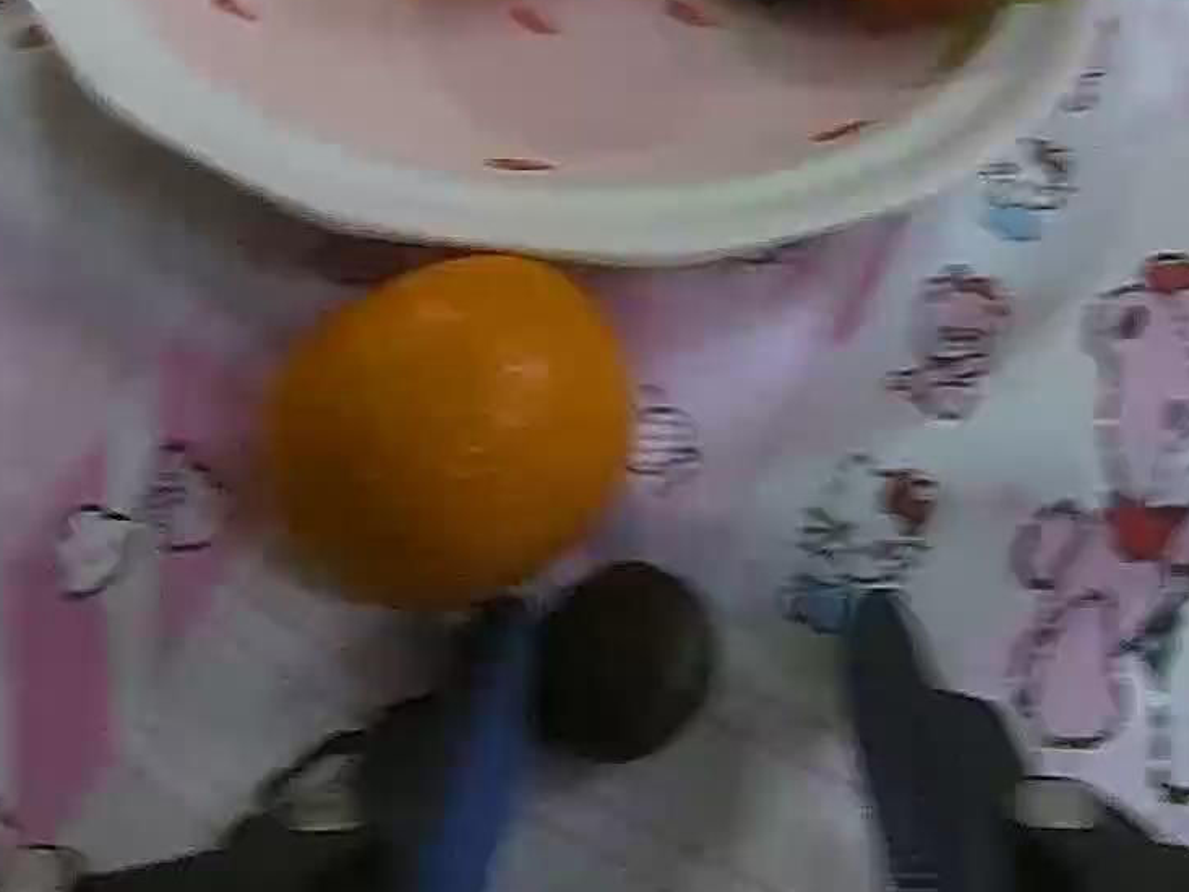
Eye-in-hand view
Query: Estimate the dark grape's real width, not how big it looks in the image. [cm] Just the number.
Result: 2.1
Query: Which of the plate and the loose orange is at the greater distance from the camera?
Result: plate
